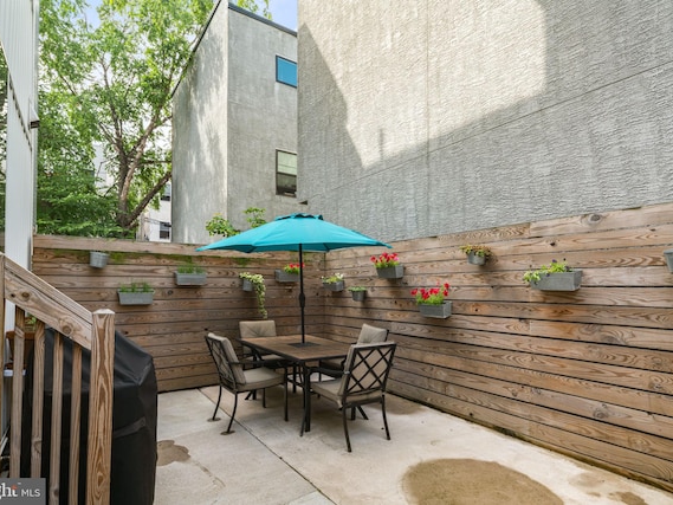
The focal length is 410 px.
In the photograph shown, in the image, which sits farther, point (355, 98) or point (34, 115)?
point (355, 98)

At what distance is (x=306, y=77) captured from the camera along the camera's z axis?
708 cm

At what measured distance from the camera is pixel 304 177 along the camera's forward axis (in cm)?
692

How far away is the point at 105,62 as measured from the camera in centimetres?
1264

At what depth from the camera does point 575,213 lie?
3.39 metres

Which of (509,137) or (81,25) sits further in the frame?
(81,25)

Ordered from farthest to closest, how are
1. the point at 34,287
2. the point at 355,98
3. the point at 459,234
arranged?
the point at 355,98
the point at 459,234
the point at 34,287

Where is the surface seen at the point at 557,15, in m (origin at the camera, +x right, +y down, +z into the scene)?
(1.92, -2.05, 3.52)

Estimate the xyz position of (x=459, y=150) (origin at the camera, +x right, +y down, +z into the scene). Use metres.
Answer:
(1.32, -1.09, 4.36)

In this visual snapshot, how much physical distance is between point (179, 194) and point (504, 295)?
10357 mm

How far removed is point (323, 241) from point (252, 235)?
747 mm

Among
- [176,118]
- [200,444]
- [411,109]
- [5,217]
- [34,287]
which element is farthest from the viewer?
[176,118]

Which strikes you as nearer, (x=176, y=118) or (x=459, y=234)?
(x=459, y=234)

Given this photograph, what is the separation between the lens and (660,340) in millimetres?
2725

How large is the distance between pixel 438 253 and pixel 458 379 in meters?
1.30

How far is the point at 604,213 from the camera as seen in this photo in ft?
9.95

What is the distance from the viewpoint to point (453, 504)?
2.51 m

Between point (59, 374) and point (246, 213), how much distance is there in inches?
282

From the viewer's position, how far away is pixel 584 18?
3.33 meters

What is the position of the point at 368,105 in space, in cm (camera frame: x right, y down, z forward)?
(45, -204, 569)

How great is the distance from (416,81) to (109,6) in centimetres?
1159

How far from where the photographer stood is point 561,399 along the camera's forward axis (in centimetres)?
327

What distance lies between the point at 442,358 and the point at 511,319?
0.95 m
